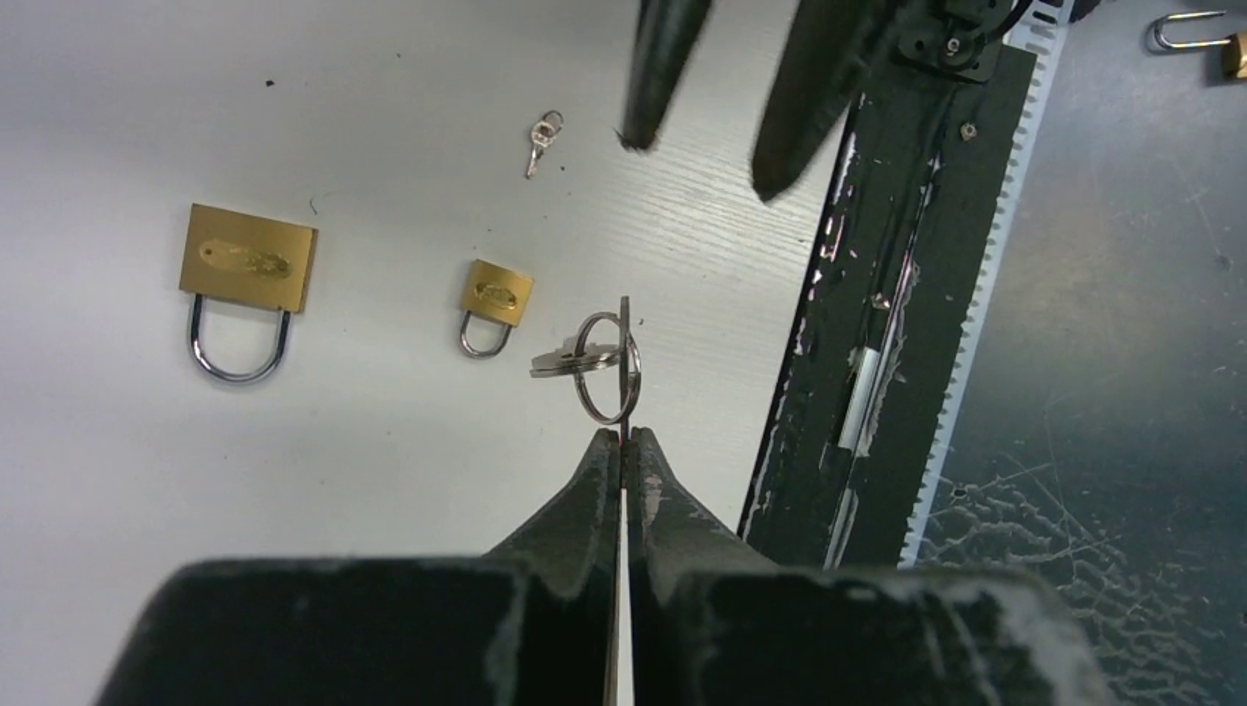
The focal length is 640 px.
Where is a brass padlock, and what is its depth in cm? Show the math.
Pixel: (500, 287)
Endpoints: (473, 358), (505, 267)
Span in the image = sqrt((505 - 473)^2 + (358 - 267)^2) = 96 px
True span: about 6.0 cm
Depth = focal length * true span / span in the image = 640 * 6.0 / 96 = 40.0 cm
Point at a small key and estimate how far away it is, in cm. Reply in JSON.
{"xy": [547, 125], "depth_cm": 38.7}
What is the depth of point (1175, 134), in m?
0.44
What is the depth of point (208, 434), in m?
0.38
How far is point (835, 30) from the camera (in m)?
0.08
